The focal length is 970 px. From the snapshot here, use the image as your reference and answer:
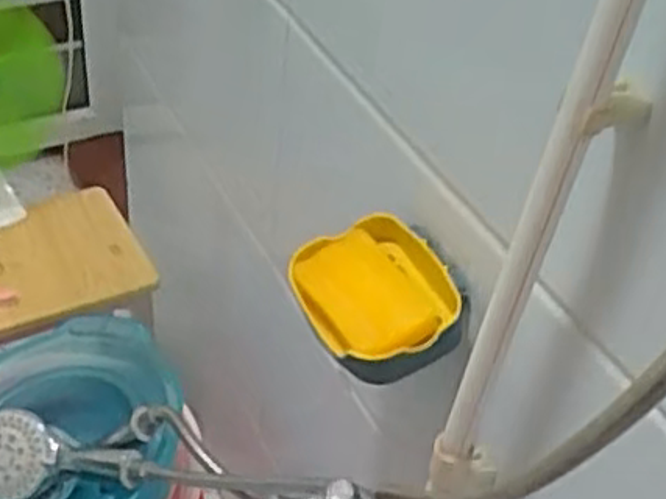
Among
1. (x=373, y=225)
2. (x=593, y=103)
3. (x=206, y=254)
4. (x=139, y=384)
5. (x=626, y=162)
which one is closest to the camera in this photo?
(x=593, y=103)

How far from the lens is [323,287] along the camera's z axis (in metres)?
0.732

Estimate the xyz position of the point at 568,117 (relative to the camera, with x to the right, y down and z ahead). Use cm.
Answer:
(12.1, -6.8, 50.6)

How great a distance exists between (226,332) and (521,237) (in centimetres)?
123.9

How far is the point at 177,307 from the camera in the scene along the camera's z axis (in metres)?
1.835

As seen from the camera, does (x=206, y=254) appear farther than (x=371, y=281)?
Yes

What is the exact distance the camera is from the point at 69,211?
4.686 ft

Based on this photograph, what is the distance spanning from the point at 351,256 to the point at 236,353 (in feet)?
3.493

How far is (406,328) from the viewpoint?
2.249 ft

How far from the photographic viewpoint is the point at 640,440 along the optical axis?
22.20 inches

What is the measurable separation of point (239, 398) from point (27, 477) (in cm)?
71.0

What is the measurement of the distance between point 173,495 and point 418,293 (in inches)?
18.16

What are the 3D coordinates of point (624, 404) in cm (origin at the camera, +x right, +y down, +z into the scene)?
(12.8, 6.9, 43.3)

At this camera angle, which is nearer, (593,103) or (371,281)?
(593,103)

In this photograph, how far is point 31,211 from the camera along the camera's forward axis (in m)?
1.435

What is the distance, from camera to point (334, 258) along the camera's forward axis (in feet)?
2.387

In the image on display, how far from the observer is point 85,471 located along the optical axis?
104.4 centimetres

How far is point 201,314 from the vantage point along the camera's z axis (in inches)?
71.24

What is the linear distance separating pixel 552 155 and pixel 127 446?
2.023 ft

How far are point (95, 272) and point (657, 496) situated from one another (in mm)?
946

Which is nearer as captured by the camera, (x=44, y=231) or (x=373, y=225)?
(x=373, y=225)

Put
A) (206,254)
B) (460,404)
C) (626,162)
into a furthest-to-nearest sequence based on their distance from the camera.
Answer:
(206,254) → (460,404) → (626,162)

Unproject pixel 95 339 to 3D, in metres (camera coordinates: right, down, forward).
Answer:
(-0.290, 0.109, 1.173)
